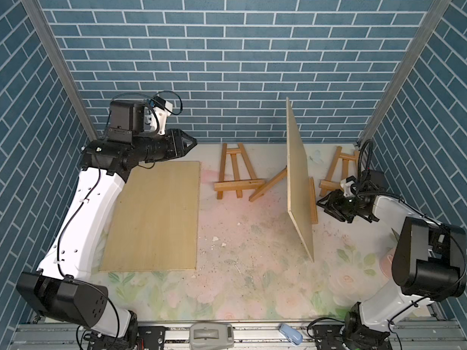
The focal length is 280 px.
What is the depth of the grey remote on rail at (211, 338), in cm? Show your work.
True span ≈ 11.6 cm
Edges: (189, 338), (233, 338)
Span in pixels = 233 − 189 = 44 px
Depth = focal length × true span ÷ span in pixels = 280 × 11.6 ÷ 44 = 73.8 cm
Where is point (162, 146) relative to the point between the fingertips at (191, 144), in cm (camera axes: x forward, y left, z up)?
-10.2, 5.6, -1.4
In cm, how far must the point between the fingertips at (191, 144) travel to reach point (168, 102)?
12.1
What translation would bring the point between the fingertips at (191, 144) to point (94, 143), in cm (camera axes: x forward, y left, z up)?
-21.6, 15.4, -1.7
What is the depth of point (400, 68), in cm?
98.4
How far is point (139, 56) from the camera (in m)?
0.95
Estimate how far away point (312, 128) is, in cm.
121.0
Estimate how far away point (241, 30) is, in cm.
88.4
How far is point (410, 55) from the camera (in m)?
0.94
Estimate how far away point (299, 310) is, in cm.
81.1
